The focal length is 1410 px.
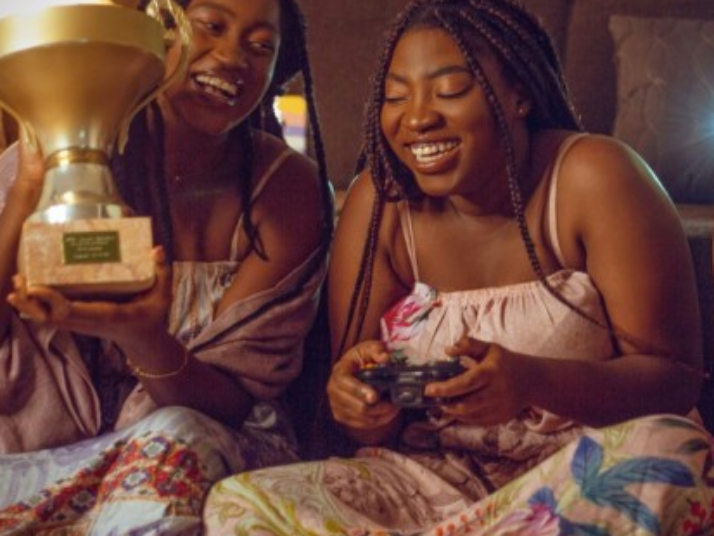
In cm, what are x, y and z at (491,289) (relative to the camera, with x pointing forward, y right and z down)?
(167, 16, 3)

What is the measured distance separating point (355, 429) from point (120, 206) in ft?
1.41

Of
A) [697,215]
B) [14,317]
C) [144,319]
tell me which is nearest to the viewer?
[144,319]

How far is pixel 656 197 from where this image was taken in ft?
5.36

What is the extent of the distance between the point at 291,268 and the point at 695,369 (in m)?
0.53

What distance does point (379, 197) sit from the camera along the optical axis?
1.75 meters

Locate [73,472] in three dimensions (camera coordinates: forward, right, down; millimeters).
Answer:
(1632, -320, 232)

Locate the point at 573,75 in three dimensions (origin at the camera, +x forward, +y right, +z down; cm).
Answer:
(274, 43, -38)

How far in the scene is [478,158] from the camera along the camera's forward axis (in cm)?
165

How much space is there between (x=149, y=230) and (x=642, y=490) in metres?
0.54

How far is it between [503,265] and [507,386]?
10.5 inches

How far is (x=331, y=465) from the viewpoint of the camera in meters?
1.60

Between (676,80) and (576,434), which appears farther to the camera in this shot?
(676,80)

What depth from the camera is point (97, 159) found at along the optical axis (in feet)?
4.70

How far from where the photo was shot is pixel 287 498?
1502 millimetres

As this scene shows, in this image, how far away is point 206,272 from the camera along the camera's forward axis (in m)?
1.80

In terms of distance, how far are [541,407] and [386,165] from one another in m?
0.38

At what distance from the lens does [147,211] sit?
1.80 meters

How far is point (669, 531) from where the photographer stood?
1.35 m

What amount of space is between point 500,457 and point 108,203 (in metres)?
0.56

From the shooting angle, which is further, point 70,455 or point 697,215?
point 697,215

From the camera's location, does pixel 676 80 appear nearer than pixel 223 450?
No

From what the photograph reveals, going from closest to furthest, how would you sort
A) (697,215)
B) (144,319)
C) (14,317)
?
(144,319) → (14,317) → (697,215)
